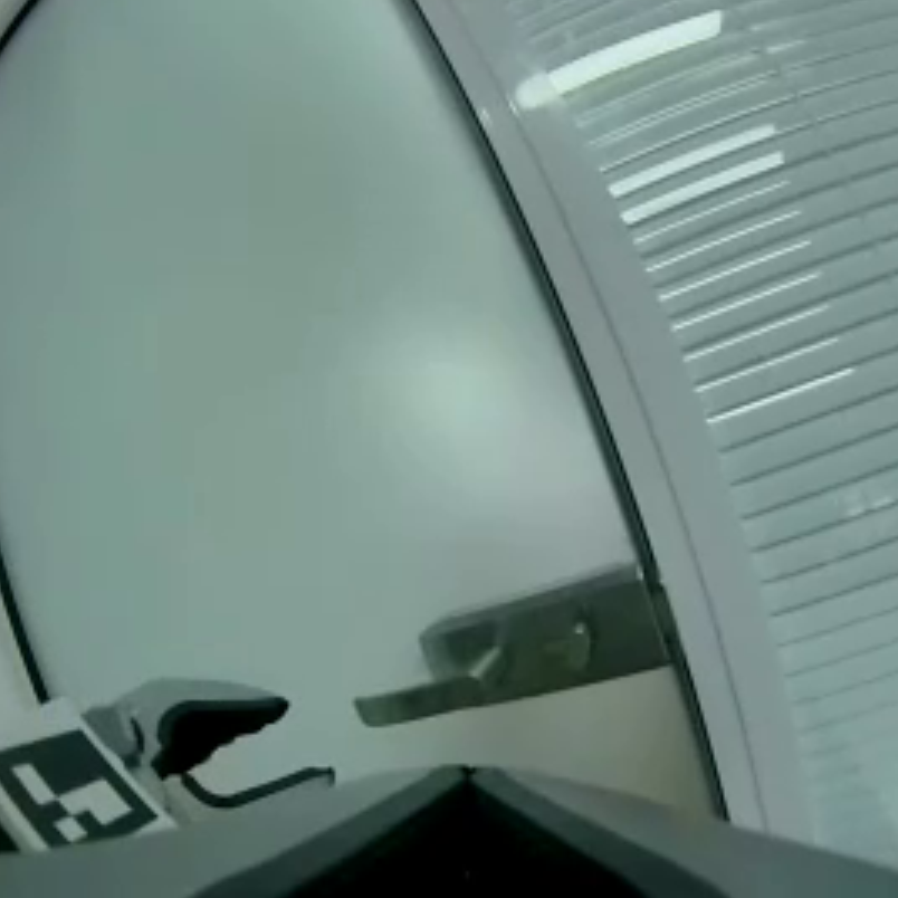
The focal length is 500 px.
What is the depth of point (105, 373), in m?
0.477
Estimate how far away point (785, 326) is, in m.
0.271
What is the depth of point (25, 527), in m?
0.579
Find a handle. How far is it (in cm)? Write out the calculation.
Location: (531, 648)
Opposite edges: (493, 604), (517, 698)
Apparent size = √((517 − 493)² + (698 − 604)²) = 97 px
Real size ≈ 6.9 cm
Depth = focal length × real size ÷ apparent size = 500 × 6.9 ÷ 97 = 35.6 cm
